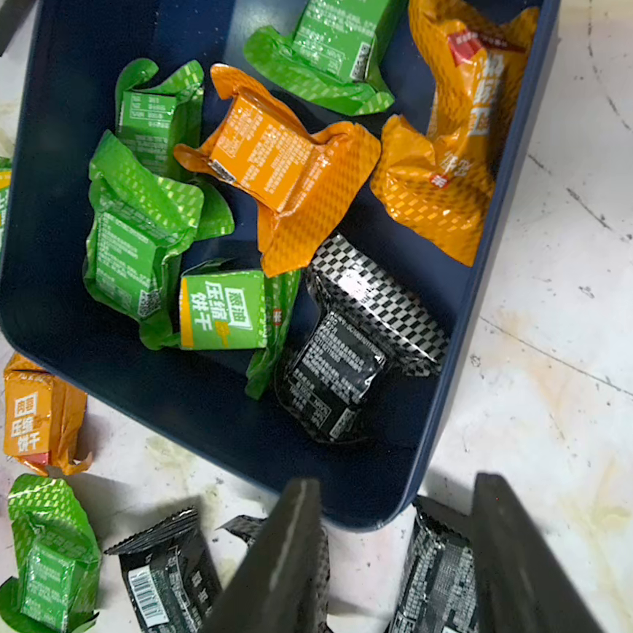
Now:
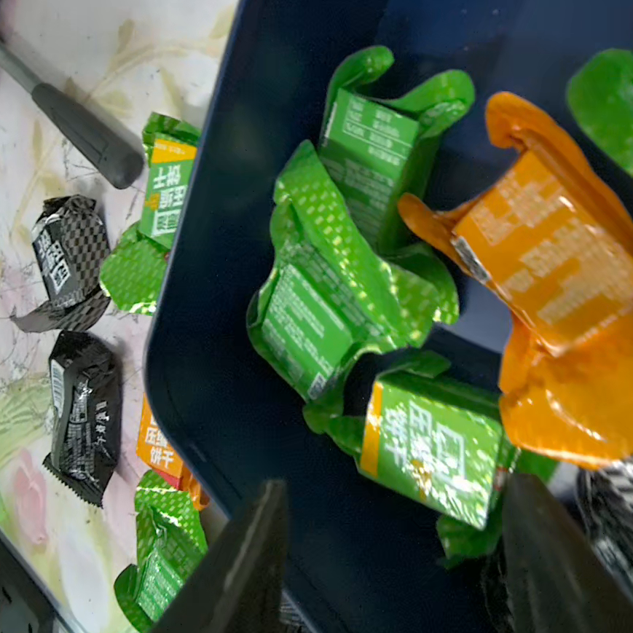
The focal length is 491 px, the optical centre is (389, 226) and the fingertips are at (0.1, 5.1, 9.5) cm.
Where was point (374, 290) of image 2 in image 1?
[165, 209]
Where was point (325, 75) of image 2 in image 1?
[112, 86]
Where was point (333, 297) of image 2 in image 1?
[140, 226]
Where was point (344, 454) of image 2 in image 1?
[172, 349]
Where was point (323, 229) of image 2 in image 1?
[125, 183]
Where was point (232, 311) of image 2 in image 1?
[71, 277]
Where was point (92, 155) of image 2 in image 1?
out of view
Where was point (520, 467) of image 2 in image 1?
[281, 300]
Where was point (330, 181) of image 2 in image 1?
[127, 151]
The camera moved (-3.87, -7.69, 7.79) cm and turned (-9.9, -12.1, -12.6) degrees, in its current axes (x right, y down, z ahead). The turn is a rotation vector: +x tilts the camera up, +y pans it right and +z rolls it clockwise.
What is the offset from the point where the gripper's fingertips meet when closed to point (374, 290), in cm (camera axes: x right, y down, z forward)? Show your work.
Same point in image 1: (165, 209)
Lens distortion: small
Without the rotation = (165, 209) rotated by (9.9, 12.1, 12.6) degrees = (294, 91)
Parallax in y = 91 - 290 = -199 px
Pixels from centre = 91 - 226 = -135 px
Depth = (focal length * move down - pixels from centre * move ahead) / parallax = (491 * (-7.69) - (-135) * 7.79) / (-199) = (-3775.79 - (-1051.65)) / (-199) = -2724.14 / (-199) = 13.7 cm
Right of the camera = (x - centre x) * depth / focal length = (374 - 389) * 13.7 / 491 = -0.4 cm
Down from the camera = (y - centre y) * depth / focal length = (290 - 226) * 13.7 / 491 = 1.8 cm
From the fingertips = (right, down, depth) - fingertips = (-0.4, 1.8, 13.7) - (0.1, 5.1, 9.5) = (-0.5, -3.3, 4.2) cm
Is that point where the fingertips would close? no
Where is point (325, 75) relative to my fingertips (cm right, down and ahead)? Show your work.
Same point in image 1: (112, 86)
Lens distortion: small
Without the rotation = (112, 86) rotated by (9.9, 12.1, 12.6) degrees = (265, -41)
Parallax in y = -41 - 75 = -116 px
Pixels from centre = -41 - 226 = -267 px
Depth = (focal length * move down - pixels from centre * move ahead) / parallax = (491 * (-7.69) - (-267) * 7.79) / (-116) = (-3775.79 - (-2079.93)) / (-116) = -1695.86 / (-116) = 14.6 cm
Right of the camera ≈ -1.9 cm
Down from the camera ≈ -4.2 cm
From the fingertips = (right, down, depth) - fingertips = (-1.9, -4.2, 14.6) - (0.1, 5.1, 9.5) = (-2.0, -9.3, 5.1) cm
Is that point where the fingertips would close? no
